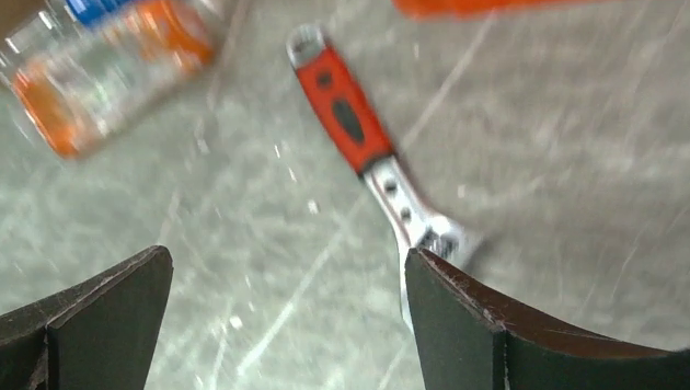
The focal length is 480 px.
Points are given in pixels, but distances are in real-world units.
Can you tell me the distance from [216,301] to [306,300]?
0.068 meters

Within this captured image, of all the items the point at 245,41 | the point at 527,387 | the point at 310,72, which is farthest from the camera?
the point at 245,41

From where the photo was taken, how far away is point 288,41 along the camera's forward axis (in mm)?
379

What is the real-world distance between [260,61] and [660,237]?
0.294 meters

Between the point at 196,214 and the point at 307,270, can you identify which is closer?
the point at 307,270

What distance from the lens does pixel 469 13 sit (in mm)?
333

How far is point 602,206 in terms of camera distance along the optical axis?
0.274 m

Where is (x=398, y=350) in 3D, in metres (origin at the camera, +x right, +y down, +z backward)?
(0.031, 0.092, -0.283)

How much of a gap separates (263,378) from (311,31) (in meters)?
0.255

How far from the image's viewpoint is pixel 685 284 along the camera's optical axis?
25.2 centimetres

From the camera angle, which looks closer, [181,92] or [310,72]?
[310,72]

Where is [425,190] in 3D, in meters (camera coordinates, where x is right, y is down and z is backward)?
(0.050, -0.003, -0.307)

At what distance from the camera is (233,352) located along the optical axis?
313 millimetres

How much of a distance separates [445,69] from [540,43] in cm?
6.0

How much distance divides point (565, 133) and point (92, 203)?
1.200 feet

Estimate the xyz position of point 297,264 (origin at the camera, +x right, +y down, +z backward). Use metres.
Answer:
(-0.033, 0.047, -0.319)

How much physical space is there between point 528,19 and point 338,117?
5.47 inches

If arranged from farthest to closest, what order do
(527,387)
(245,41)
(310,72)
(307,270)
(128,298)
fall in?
(245,41) → (310,72) → (307,270) → (128,298) → (527,387)

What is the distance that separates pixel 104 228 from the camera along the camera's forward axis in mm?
381

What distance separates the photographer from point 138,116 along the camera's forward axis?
0.407 m

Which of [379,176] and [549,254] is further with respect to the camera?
[379,176]

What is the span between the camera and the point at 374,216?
31.3 cm

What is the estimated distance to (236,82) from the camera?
383 millimetres
